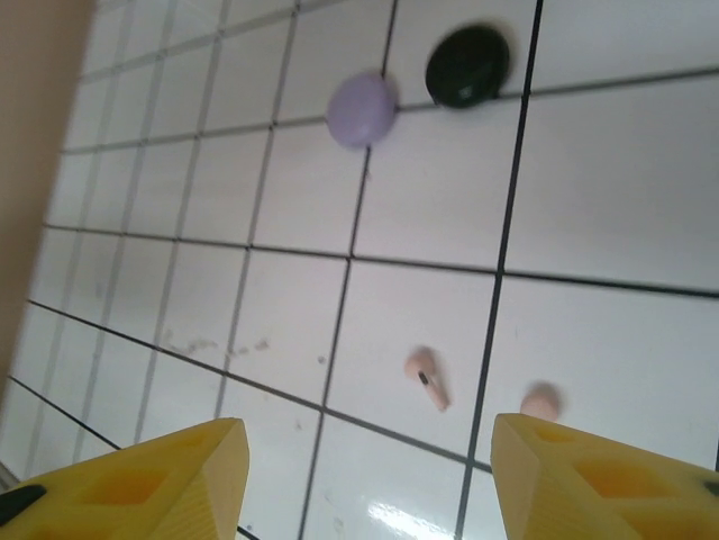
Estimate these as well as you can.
Prompt: Estimate how far the spot at pixel (669, 393) lies from the spot at pixel (49, 305) in the physical scene. (Unit: inches)
Response: 24.5

Prompt: Estimate how far the spot at pixel (548, 243) lies from the spot at pixel (528, 314) in the physical scene. (Unit: inches)
Response: 1.5

Prompt: Estimate how far the spot at pixel (179, 334) lies from the spot at pixel (339, 201) in the physical scene. (Unit: inches)
Response: 7.6

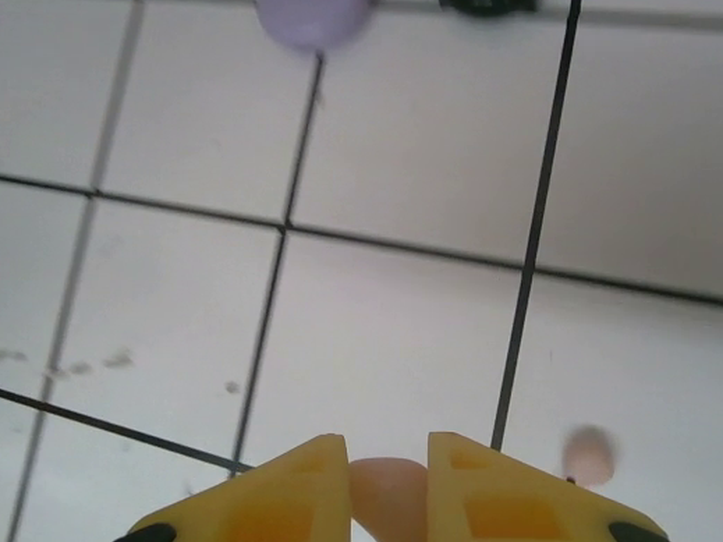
Prompt: Estimate how far the spot at pixel (350, 63) lies from the spot at pixel (209, 237) in the physical scene. (Unit: inches)
Response: 3.8

Prompt: Estimate how far the spot at pixel (509, 342) lies from the spot at pixel (358, 240) in the physical scene. (Unit: inches)
Response: 2.8

Prompt: Estimate how far the spot at pixel (474, 110) lies from the spot at pixel (13, 148) in the physical scene. (Unit: inches)
Response: 8.9

